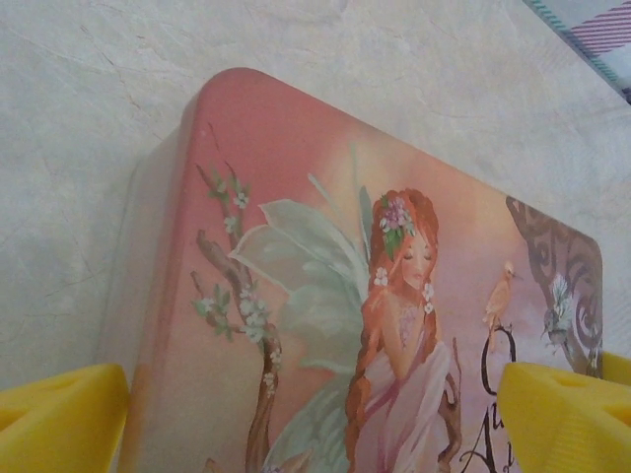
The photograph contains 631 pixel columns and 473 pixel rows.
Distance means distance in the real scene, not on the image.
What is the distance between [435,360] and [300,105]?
0.301ft

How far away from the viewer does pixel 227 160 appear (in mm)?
88

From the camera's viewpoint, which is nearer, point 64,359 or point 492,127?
point 64,359

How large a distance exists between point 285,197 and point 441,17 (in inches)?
10.69

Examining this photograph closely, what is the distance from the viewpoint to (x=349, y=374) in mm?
106

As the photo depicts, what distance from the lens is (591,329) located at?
0.678 feet

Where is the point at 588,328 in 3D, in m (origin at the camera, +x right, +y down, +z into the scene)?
(0.148, 0.049, 0.204)

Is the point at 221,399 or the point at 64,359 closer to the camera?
the point at 221,399

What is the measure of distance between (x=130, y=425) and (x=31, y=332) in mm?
83

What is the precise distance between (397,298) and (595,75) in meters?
0.533

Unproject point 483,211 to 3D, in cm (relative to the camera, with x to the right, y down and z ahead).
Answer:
(6.8, -1.0, 15.1)

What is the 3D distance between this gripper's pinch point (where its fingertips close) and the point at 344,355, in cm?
1.5

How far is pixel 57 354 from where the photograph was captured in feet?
0.453

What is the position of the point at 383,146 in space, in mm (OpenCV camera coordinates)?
(23, -28, 120)

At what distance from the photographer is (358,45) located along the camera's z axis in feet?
0.778

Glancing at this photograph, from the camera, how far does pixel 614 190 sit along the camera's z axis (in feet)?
1.625

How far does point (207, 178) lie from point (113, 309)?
0.282 feet

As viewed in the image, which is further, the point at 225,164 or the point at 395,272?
the point at 395,272

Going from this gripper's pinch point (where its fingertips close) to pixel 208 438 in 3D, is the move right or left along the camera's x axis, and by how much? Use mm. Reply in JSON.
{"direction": "left", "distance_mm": 22}

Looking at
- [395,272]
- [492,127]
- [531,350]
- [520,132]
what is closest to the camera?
[395,272]

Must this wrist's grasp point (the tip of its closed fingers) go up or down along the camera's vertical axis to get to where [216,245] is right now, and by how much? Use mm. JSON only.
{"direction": "up", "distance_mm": 33}

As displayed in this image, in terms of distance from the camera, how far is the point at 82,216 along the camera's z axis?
0.145m

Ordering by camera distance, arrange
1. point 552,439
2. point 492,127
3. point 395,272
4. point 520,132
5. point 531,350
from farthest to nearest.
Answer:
point 520,132 → point 492,127 → point 531,350 → point 395,272 → point 552,439

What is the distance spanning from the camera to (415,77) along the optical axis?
0.268 meters

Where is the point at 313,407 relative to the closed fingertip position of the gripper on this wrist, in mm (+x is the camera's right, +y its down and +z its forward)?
(0, 8, 5)

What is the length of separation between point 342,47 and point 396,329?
0.590 feet

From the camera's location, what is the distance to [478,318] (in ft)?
0.477
